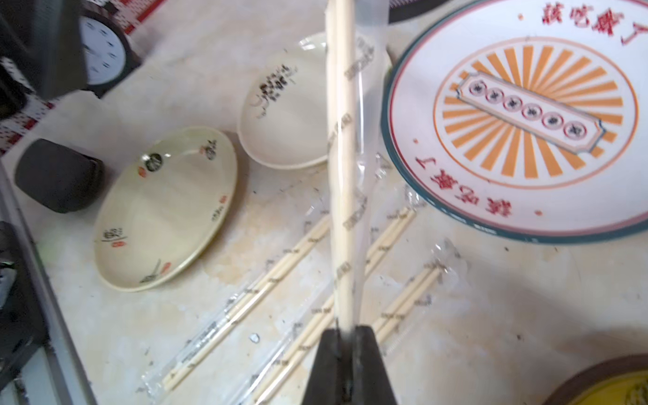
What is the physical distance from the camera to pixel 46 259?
35.5 centimetres

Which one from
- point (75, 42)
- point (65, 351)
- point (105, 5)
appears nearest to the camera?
point (75, 42)

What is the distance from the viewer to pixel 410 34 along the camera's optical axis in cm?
30.0

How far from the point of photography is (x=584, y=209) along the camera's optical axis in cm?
17.3

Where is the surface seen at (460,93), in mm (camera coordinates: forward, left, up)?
(243, -111, 83)

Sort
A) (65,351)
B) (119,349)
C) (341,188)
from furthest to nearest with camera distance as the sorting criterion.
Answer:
(65,351) > (119,349) > (341,188)

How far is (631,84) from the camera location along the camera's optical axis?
0.191 m

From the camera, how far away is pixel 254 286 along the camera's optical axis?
0.797ft

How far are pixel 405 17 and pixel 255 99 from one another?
0.565 ft

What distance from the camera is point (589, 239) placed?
16.1cm

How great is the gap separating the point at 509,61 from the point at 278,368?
0.272 m

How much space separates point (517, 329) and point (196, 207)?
265mm

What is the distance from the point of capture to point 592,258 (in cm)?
17.1

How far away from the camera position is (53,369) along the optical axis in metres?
0.285

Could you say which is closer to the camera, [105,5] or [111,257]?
[111,257]

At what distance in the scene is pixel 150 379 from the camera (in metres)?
0.245

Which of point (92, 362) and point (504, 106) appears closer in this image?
point (504, 106)

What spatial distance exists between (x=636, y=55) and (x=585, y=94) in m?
0.039

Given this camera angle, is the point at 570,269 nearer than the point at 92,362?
Yes

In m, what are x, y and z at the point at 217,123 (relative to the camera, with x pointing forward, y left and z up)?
(0.348, 0.115, 0.082)

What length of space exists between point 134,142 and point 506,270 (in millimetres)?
412

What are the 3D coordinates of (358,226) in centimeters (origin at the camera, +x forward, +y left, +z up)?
(10.4, -1.2, -0.7)

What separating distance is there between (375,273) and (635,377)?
132 millimetres
